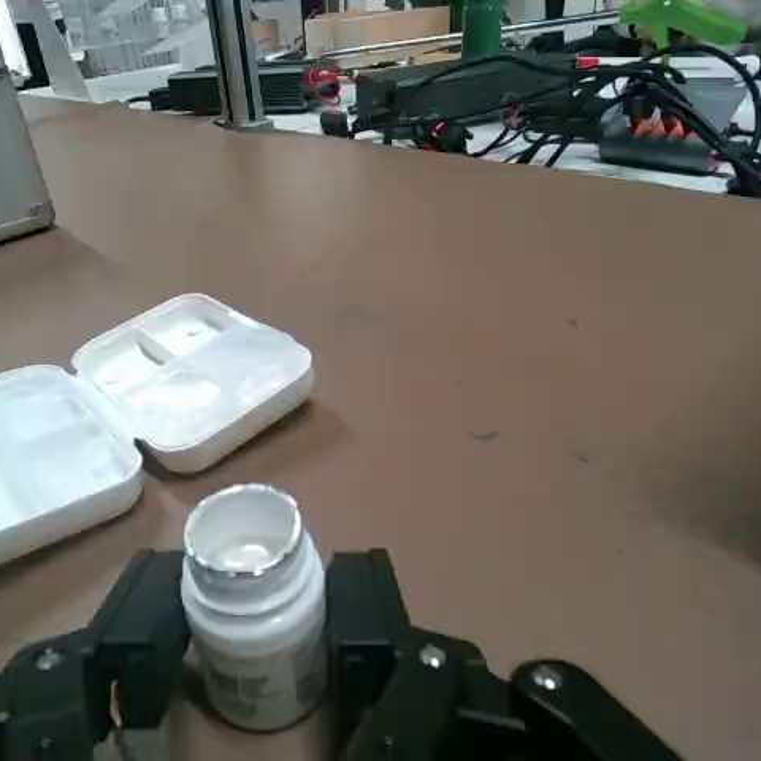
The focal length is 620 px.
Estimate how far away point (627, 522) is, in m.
0.192
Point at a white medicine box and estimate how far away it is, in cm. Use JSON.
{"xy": [13, 460], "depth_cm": 22.6}
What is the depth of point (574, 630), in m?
0.163
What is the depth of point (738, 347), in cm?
26.7
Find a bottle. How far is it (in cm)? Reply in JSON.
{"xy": [252, 585], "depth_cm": 11.9}
